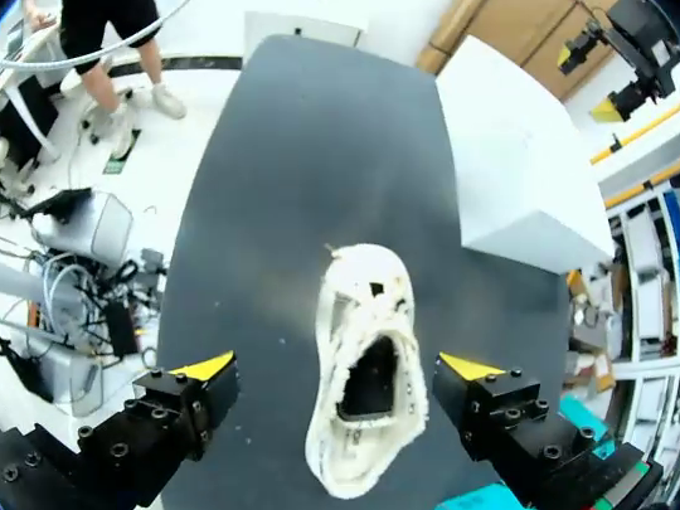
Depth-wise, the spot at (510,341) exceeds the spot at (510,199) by 2.8 in.
